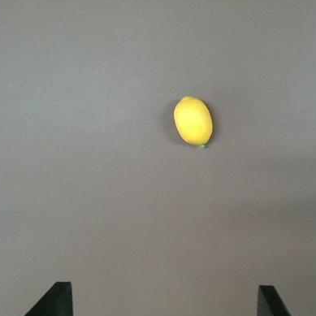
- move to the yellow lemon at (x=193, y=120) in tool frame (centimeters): right by 2; up by 13; forward by 38
